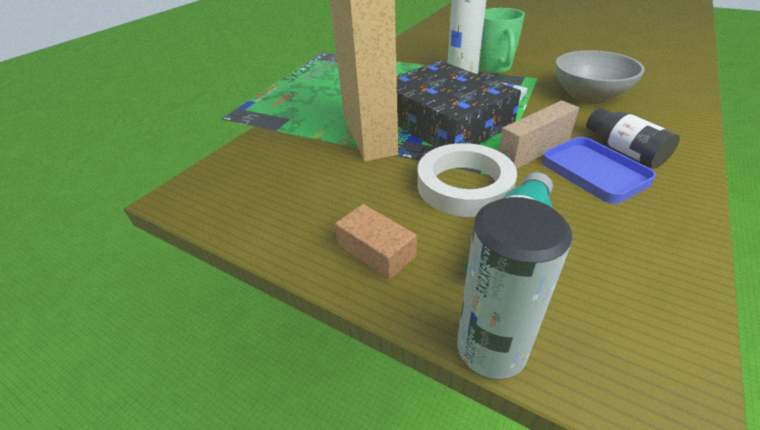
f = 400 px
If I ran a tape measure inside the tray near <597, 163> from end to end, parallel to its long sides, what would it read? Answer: 0.10 metres
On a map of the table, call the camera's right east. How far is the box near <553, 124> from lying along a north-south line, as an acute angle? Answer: 57 degrees
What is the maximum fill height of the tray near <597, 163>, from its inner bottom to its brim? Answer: 0.01 metres
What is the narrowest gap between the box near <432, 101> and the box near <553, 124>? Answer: 0.04 metres
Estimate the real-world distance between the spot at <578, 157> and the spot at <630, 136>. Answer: 0.06 metres
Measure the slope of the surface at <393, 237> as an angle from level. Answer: 0 degrees
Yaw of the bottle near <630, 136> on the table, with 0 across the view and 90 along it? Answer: 61 degrees
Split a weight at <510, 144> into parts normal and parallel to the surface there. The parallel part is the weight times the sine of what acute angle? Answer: 90 degrees
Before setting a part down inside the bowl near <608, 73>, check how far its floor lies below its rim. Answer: 0.05 metres
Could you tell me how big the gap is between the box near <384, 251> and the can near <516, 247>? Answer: 0.08 metres
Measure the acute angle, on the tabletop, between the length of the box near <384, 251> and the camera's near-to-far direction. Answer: 45 degrees
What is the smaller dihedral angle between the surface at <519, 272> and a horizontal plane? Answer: 90 degrees
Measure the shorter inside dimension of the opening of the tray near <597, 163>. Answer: 0.07 metres
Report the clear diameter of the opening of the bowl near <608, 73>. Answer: 0.11 metres
